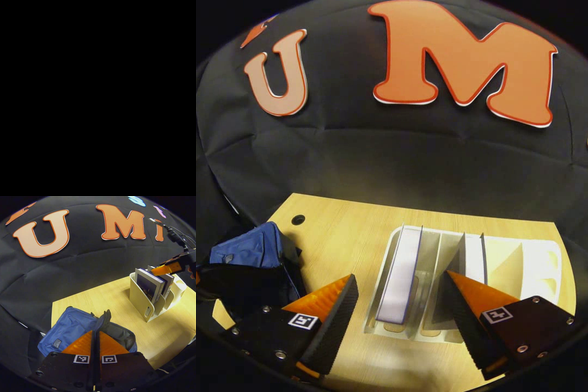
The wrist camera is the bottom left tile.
Question: Let me know the depth of the blue schoolbag near (72, 327). (in m)
Answer: 0.35

Question: What's the range from the camera to point (135, 262)? (in m)
Answer: 0.61

Question: Depth of point (138, 344) from the viewer? (in m)
Answer: 0.31

Question: How far is point (47, 239) from me, looking through this camera? (in m)
Answer: 0.30

Question: Estimate the camera's range to point (79, 349). (in m)
Answer: 0.08

Question: Need the farther of point (55, 285) and point (94, 231) from the camera.
Answer: point (55, 285)

Question: Work out how far point (124, 314) is from the camera's viewpoint. (in m)
Answer: 0.46

